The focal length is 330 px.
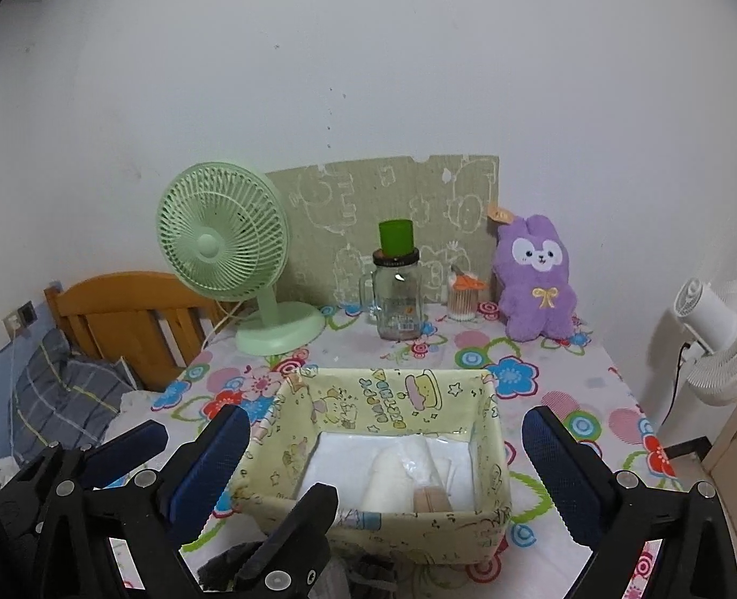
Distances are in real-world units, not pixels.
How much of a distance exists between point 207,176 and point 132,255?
531mm

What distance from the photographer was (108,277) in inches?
28.34

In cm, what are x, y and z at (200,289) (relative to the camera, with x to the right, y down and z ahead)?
(-25.6, -1.8, 45.7)

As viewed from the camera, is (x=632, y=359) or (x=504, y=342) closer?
(x=504, y=342)

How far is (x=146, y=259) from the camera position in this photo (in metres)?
0.71

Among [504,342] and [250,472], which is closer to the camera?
[250,472]

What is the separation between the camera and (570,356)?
42.5cm

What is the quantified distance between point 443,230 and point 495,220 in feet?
0.32

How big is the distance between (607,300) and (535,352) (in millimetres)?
299

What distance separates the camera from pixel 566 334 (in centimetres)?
46.1

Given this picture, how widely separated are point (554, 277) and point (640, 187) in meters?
0.31

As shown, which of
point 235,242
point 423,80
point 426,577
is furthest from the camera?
point 423,80

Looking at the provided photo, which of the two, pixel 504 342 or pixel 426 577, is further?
pixel 504 342

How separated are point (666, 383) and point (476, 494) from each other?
0.85 m

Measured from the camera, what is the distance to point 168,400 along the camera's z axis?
1.424 ft

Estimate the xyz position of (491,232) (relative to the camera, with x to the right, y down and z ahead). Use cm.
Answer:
(22.4, -12.4, 56.9)

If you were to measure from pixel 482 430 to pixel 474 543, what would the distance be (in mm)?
99

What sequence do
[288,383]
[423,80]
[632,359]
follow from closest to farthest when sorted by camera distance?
[288,383] < [423,80] < [632,359]

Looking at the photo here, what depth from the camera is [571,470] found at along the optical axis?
6.8 centimetres

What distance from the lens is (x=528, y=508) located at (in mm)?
233

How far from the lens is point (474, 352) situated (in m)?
0.47

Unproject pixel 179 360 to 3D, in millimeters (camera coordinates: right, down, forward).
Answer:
(-546, 170, 829)

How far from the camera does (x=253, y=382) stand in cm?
46.5
